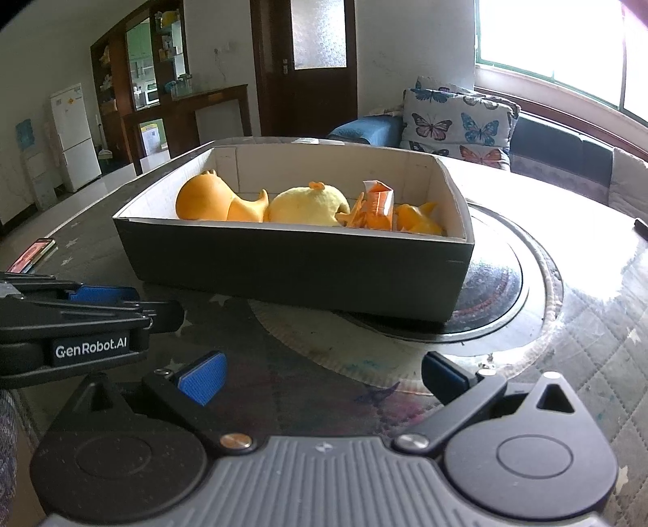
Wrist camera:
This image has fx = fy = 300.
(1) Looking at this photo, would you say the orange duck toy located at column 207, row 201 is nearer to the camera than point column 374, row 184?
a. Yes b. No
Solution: a
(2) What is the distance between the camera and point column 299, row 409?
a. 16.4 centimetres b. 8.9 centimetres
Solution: a
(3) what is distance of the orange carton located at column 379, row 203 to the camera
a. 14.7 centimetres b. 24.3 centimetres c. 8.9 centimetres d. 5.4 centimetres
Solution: b
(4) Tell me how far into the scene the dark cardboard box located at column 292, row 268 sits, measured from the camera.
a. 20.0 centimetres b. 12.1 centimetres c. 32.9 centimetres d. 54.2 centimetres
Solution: a
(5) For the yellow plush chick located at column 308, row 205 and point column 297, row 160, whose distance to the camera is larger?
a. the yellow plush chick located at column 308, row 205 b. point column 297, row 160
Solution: b
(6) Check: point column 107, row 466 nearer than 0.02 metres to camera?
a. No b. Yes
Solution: a
